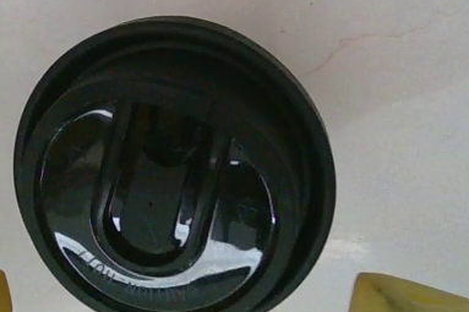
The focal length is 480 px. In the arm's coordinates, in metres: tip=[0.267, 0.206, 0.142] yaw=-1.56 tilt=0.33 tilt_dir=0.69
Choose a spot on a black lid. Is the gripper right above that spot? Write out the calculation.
Black lid: pixel (174, 167)
Spot straight below the gripper: (200, 242)
Gap right in the image ~ -0.006 m
Gap up in the image ~ 0.019 m
Image right, in the arm's axes = (cos(yaw), sin(yaw)) = (cos(-1.56), sin(-1.56)) = (0.011, -1.000)
Image up, in the arm's axes = (-sin(yaw), cos(yaw)) = (1.000, 0.011)
Move = gap right * image right + gap up * image up = -0.006 * (0.011, -1.000) + 0.019 * (1.000, 0.011) = (0.019, 0.006) m
Goal = tip + move = (0.267, 0.206) + (0.019, 0.006) = (0.286, 0.212) m
Distance to move = sqrt(0.019**2 + 0.006**2) = 0.01992 m
Lined up (within 0.02 m)? 0.01992 < 0.02, so yes
